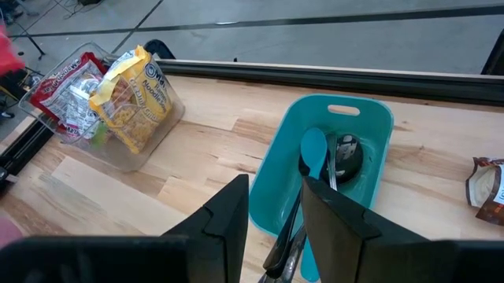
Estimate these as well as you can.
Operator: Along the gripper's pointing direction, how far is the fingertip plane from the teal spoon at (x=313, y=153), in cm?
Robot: 16.6 cm ahead.
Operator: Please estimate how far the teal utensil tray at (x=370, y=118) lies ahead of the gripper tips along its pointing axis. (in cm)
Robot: Something like 16.0 cm.
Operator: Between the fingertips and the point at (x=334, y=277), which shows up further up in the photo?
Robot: In the photo, the fingertips appear further up.
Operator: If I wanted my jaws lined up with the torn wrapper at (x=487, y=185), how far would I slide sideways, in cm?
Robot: Close to 18.2 cm to the right.
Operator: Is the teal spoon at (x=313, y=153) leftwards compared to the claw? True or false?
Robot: false
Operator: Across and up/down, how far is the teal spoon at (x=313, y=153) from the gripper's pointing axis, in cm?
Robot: Shift 5.6 cm to the right and 5.5 cm down.
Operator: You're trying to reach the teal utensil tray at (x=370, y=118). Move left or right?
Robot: It's right for the teal utensil tray at (x=370, y=118).
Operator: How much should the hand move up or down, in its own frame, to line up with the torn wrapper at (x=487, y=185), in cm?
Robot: It's 4.9 cm down in the gripper's frame.
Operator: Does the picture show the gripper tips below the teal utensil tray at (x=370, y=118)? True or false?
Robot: True.
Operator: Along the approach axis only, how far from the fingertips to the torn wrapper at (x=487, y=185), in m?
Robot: Roughly 0.087 m ahead of the tips.
